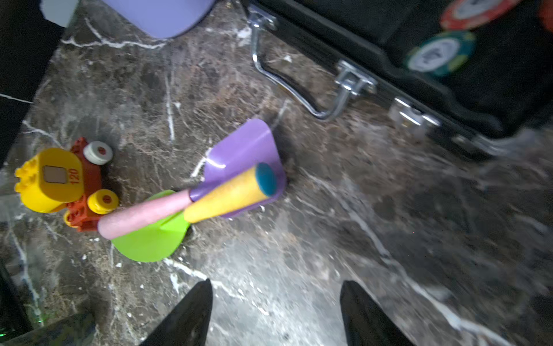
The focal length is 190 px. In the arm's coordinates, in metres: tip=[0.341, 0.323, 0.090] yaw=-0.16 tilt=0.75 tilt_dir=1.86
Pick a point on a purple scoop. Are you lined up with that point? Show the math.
Purple scoop: pixel (248, 147)
Spot straight below the gripper: (307, 259)
Offset right in the image ≈ -0.048 m
Offset up in the image ≈ 0.091 m
Image right, in the arm's axes = (cos(yaw), sin(yaw)) = (cos(-0.16), sin(-0.16)) = (0.987, -0.159)
Image up, in the arm's axes = (-sin(yaw), cos(yaw)) = (0.159, 0.987)
Move = offset right · image right + offset up · image up = -0.048 · (0.987, -0.159) + 0.091 · (0.159, 0.987) = (-0.033, 0.097) m
Goal = tip + move = (0.341, 0.323) + (-0.033, 0.097) = (0.308, 0.420) m
Length of the move = √((-0.033)² + 0.097²) = 0.102 m
Lined up (within 0.02 m)? 0.102 ≥ 0.02, so no
